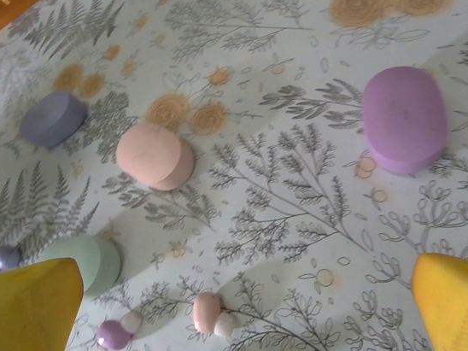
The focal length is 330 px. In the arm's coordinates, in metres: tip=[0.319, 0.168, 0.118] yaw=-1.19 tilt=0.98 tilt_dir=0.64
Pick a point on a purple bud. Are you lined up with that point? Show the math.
Purple bud: pixel (114, 335)
Spot straight below the gripper: (317, 295)
Error right in the image: about -0.121 m
Error up in the image: about -0.018 m
Image right, in the arm's axes = (cos(yaw), sin(yaw)) = (cos(-1.19), sin(-1.19)) = (0.372, -0.928)
Image up, in the arm's axes = (-sin(yaw), cos(yaw)) = (0.928, 0.372)
Move = error right * image right + error up * image up = -0.121 * (0.372, -0.928) + (-0.018) * (0.928, 0.372) = (-0.062, 0.106) m
New position = tip + move = (0.319, 0.168) + (-0.062, 0.106) = (0.257, 0.274) m
Distance to move = sqrt((-0.062)^2 + 0.106^2) = 0.123 m
Lined up (within 0.02 m)? 0.123 >= 0.02, so no
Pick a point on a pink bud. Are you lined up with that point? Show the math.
Pink bud: pixel (207, 311)
Spot straight below the gripper: (317, 295)
Error right in the image: about -0.058 m
Error up in the image: about -0.006 m
Image right, in the arm's axes = (cos(yaw), sin(yaw)) = (cos(-1.19), sin(-1.19)) = (0.372, -0.928)
Image up, in the arm's axes = (-sin(yaw), cos(yaw)) = (0.928, 0.372)
Move = error right * image right + error up * image up = -0.058 * (0.372, -0.928) + (-0.006) * (0.928, 0.372) = (-0.027, 0.052) m
New position = tip + move = (0.319, 0.168) + (-0.027, 0.052) = (0.292, 0.220) m
Distance to move = sqrt((-0.027)^2 + 0.052^2) = 0.059 m
Lined up (within 0.02 m)? 0.059 >= 0.02, so no
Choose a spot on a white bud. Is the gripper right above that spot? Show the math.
White bud: pixel (225, 324)
Spot straight below the gripper: (317, 295)
Error right in the image: about -0.049 m
Error up in the image: about -0.013 m
Image right, in the arm's axes = (cos(yaw), sin(yaw)) = (cos(-1.19), sin(-1.19)) = (0.372, -0.928)
Image up, in the arm's axes = (-sin(yaw), cos(yaw)) = (0.928, 0.372)
Move = error right * image right + error up * image up = -0.049 * (0.372, -0.928) + (-0.013) * (0.928, 0.372) = (-0.030, 0.041) m
New position = tip + move = (0.319, 0.168) + (-0.030, 0.041) = (0.289, 0.209) m
Distance to move = sqrt((-0.030)^2 + 0.041^2) = 0.051 m
Lined up (within 0.02 m)? 0.051 >= 0.02, so no
